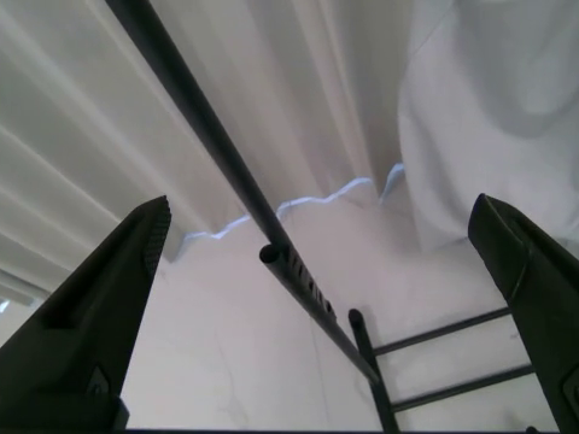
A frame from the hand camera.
So how far away from us is point x=13, y=315 in this picture? Tell me briefly. Answer: Looking through the camera, point x=13, y=315 is about 158 centimeters away.
So how far away from us is point x=413, y=327 in this picture? Tell me briefly. Answer: Looking through the camera, point x=413, y=327 is about 108 centimeters away.
So how far away from us is point x=146, y=191 in this picture? Tell me briefly. Answer: Looking through the camera, point x=146, y=191 is about 126 centimeters away.
So how far away from us is point x=257, y=95 in this picture? Tell me briefly. Answer: Looking through the camera, point x=257, y=95 is about 104 centimeters away.
So how far away from us is point x=65, y=169 in this picture? Tell me briefly. Answer: Looking through the camera, point x=65, y=169 is about 110 centimeters away.
